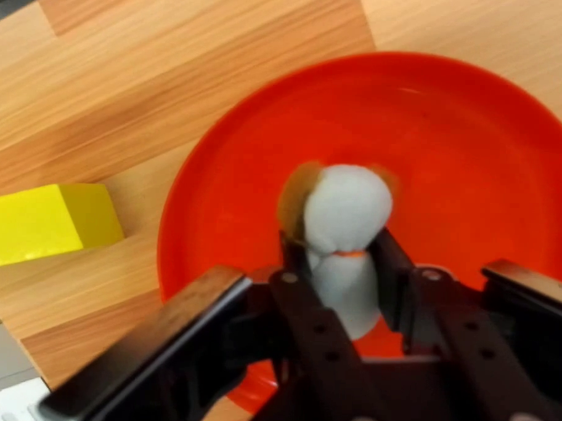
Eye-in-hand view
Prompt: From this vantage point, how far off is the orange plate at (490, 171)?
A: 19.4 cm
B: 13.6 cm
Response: A

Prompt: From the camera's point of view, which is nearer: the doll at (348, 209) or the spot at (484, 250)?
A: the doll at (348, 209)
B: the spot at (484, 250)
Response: A

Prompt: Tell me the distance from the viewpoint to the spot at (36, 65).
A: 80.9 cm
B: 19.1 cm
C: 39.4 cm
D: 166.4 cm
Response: B

